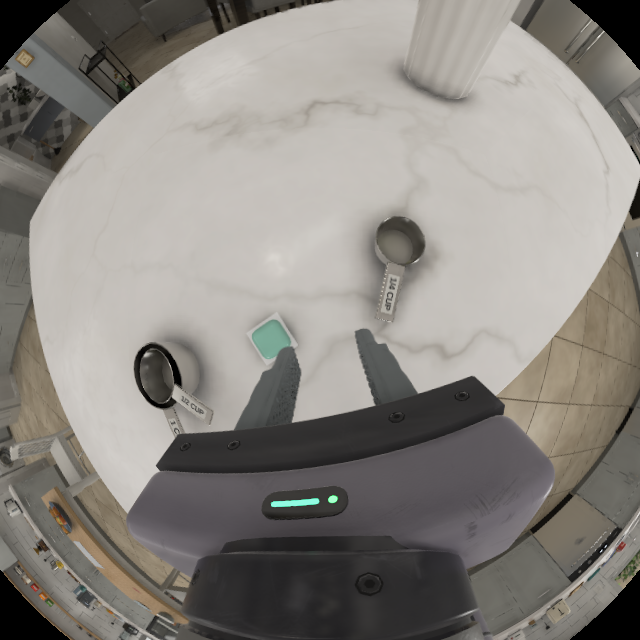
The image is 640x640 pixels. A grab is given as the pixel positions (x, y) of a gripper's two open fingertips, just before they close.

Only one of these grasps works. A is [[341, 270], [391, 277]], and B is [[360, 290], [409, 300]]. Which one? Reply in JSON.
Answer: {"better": "B", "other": "finger_hits_object"}

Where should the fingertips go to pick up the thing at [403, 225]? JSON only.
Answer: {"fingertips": [[369, 259], [421, 267]]}

